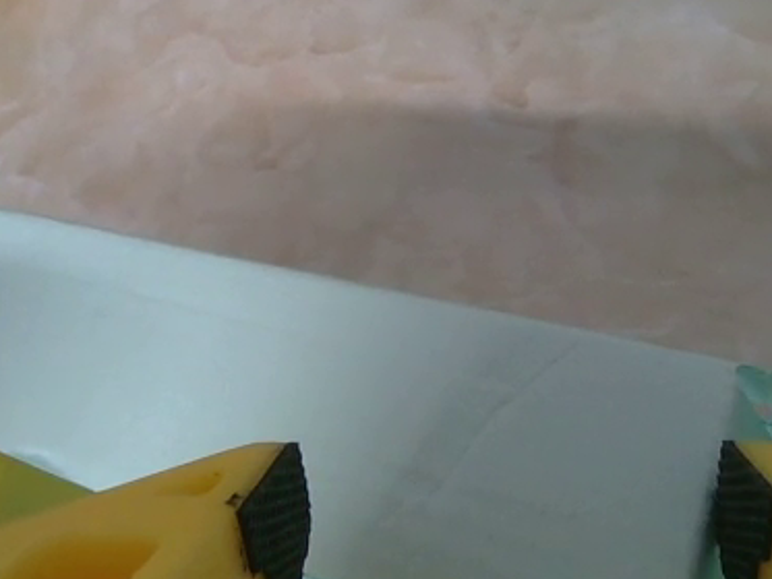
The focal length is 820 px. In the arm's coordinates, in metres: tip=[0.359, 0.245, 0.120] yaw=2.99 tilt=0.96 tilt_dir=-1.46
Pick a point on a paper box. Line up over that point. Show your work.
Paper box: pixel (363, 437)
Spot straight below the gripper: (534, 489)
Error right in the picture ≈ -0.024 m
Error up in the picture ≈ 0.007 m
Picture right, in the arm's axes = (cos(yaw), sin(yaw)) = (cos(2.99), sin(2.99)) = (-0.989, 0.151)
Picture up, in the arm's axes = (-sin(yaw), cos(yaw)) = (-0.151, -0.989)
Move = error right · picture right + error up · picture up = -0.024 · (-0.989, 0.151) + 0.007 · (-0.151, -0.989) = (0.023, -0.011) m
New position = tip + move = (0.359, 0.245) + (0.023, -0.011) = (0.382, 0.234) m
Distance to move = √(0.023² + (-0.011)²) = 0.025 m
Lined up before moving (within 0.02 m)? 0.025 ≥ 0.02, so no
